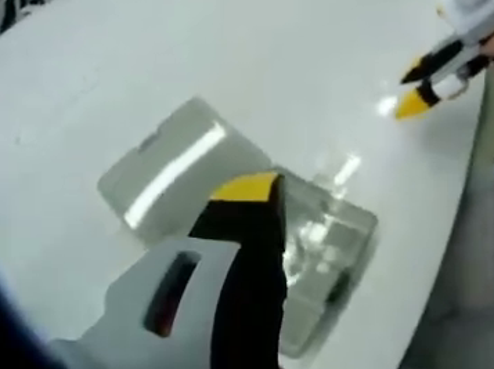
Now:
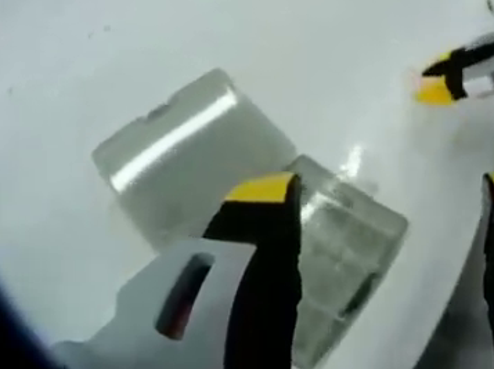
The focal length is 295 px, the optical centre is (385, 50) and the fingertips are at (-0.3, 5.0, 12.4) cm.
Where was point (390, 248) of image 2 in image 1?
[365, 243]
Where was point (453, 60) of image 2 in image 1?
[423, 66]
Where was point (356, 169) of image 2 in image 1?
[331, 175]
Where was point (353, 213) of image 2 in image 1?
[330, 215]
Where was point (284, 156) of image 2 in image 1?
[263, 168]
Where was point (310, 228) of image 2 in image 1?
[295, 233]
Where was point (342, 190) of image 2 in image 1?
[320, 195]
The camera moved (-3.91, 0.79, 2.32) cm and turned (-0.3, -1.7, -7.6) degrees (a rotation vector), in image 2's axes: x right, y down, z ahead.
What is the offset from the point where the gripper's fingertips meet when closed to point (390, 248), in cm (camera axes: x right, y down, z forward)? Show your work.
In image 1: (365, 243)
Lens distortion: too large to triangulate
Depth by eye ≈ 19.7 cm
Right of the camera ≈ 0.4 cm
Down from the camera ≈ 15.8 cm
From the fingertips = (right, down, depth) - fingertips = (0.4, 15.8, 19.7) - (-0.3, 5.0, 12.4) = (0.7, 10.8, 7.3) cm
Between the fingers? no
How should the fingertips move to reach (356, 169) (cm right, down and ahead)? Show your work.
In image 1: (331, 175)
Lens distortion: too large to triangulate
Depth by eye ≈ 30.3 cm
Right of the camera ≈ -3.2 cm
Down from the camera ≈ 13.0 cm
From the fingertips = (right, down, depth) - fingertips = (-3.2, 13.0, 30.3) - (-0.3, 5.0, 12.4) = (-2.9, 8.0, 17.9) cm
Between the fingers? no
